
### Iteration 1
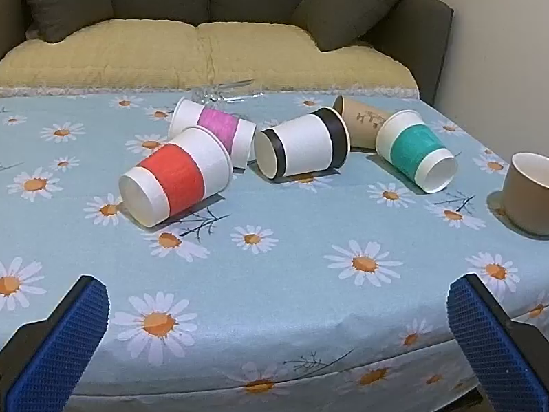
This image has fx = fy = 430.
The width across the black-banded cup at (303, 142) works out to 6.6 cm.

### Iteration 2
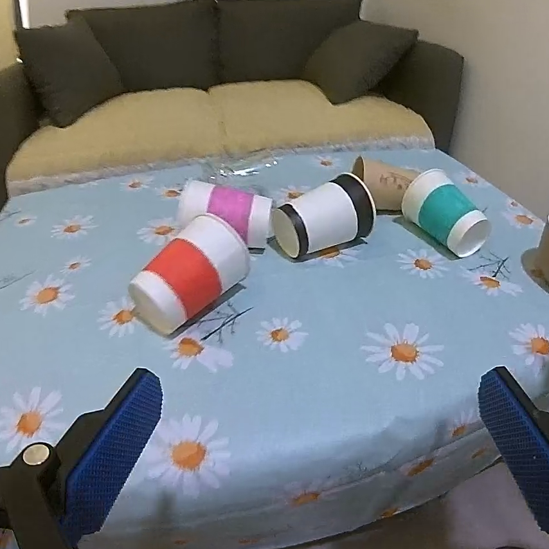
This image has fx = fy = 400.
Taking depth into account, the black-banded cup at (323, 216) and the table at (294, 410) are 19.9 cm apart.
